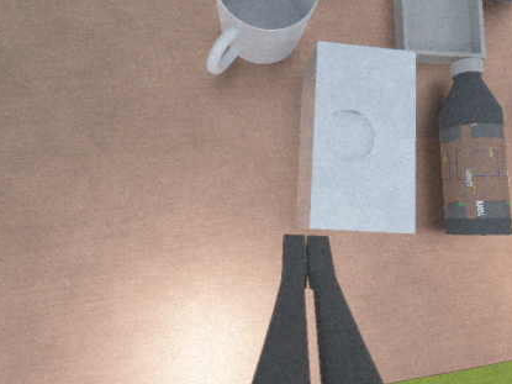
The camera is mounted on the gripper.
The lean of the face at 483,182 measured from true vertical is 70°.
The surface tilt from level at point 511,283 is 0°.
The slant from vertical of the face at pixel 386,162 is 90°.
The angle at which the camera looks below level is 85°.
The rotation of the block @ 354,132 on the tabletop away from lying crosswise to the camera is 87°.
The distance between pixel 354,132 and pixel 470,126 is 12 centimeters.
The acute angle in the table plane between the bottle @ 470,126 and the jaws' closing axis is 86°.
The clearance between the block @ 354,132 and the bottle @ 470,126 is 5 centimeters.
